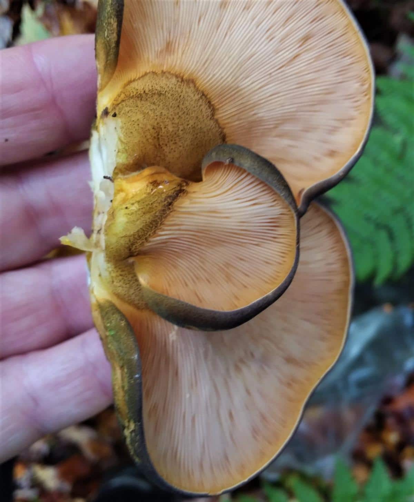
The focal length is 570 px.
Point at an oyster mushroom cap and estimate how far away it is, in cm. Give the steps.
Position in the image: (229, 371)
Endpoints: (130, 450), (351, 271)
Apparent size = sqrt((351 - 130)^2 + (450 - 271)^2) = 284 px
Real size: about 4.6 cm
Distance from the camera = focal length * real size / apparent size = 570 * 4.6 / 284 = 9.2 cm
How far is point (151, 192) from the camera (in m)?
0.081
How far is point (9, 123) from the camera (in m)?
0.106
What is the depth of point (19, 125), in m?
0.107
